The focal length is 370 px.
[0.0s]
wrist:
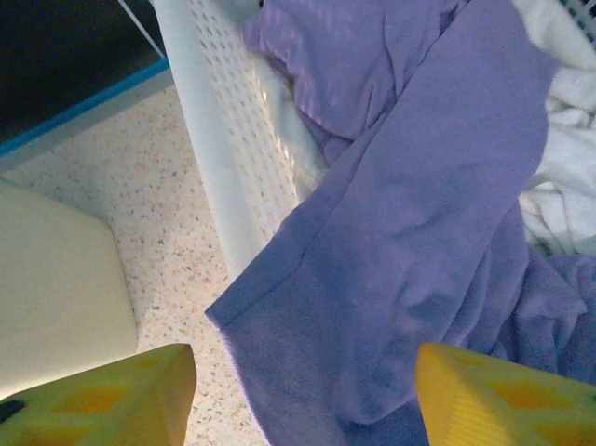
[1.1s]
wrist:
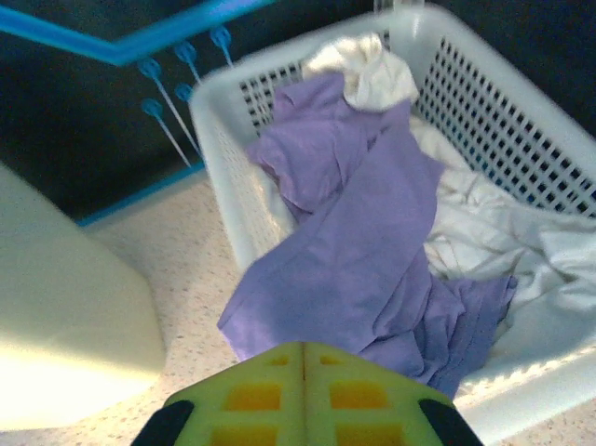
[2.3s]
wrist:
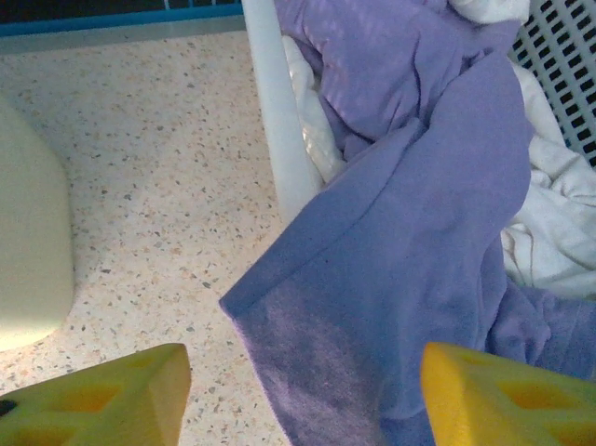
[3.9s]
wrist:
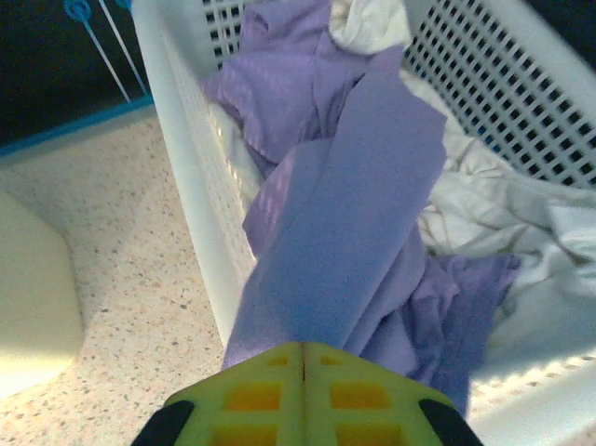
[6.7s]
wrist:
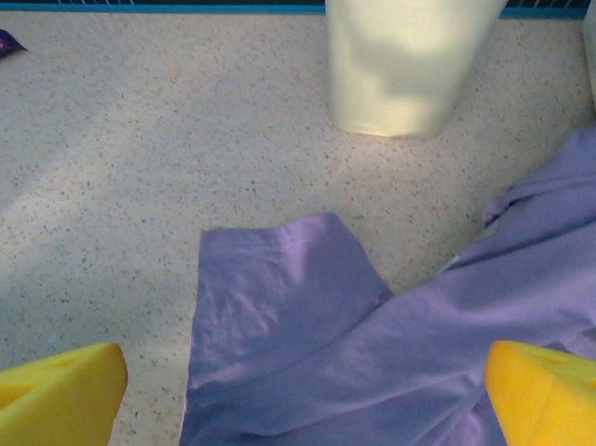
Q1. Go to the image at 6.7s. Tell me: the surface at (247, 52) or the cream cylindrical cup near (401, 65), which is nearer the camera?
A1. the cream cylindrical cup near (401, 65)

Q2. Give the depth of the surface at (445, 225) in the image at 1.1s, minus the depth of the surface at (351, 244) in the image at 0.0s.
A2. 16.7 centimeters

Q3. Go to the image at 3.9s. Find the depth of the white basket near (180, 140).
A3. 20.2 centimeters

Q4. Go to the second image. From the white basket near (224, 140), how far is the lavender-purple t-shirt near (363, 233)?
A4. 15.6 centimeters

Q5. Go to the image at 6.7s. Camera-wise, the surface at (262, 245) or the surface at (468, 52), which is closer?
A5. the surface at (468, 52)

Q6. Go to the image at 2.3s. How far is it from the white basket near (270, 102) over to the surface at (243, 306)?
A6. 7.5 centimeters

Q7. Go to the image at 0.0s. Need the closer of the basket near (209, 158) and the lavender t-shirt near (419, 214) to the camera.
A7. the basket

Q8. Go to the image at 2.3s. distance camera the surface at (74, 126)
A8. 23.1 centimeters

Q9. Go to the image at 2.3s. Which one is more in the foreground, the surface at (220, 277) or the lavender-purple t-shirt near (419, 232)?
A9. the lavender-purple t-shirt near (419, 232)

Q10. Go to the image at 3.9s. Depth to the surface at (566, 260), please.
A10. 21.8 centimeters

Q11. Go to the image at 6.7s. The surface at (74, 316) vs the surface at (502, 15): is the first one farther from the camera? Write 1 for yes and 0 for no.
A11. 0

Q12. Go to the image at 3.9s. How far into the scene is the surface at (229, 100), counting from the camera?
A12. 29.2 centimeters

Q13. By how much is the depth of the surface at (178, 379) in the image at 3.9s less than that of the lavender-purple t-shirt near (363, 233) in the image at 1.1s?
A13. 5.5 centimeters

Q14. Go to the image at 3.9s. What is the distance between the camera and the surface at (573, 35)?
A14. 24.3 centimeters

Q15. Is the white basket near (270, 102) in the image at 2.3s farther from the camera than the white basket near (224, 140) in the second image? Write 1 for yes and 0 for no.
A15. 0

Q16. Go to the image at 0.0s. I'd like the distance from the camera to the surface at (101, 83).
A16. 31.0 centimeters

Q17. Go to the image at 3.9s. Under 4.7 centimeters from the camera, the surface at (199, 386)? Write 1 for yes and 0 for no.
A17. 0

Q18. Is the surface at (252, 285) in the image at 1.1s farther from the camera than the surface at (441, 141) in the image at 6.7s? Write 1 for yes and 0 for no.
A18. 0

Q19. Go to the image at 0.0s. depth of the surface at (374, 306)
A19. 15.5 centimeters

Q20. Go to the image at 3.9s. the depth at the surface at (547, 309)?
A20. 20.7 centimeters

